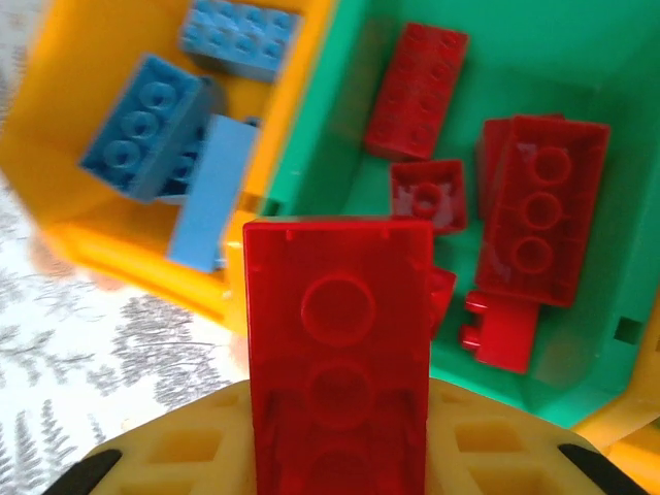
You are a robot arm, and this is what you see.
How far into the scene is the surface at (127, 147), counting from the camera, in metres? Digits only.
0.18
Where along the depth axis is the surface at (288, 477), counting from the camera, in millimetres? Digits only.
65
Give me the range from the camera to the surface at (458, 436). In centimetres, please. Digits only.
7
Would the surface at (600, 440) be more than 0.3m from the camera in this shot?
no
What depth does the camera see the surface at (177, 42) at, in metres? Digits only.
0.22
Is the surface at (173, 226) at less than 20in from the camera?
yes
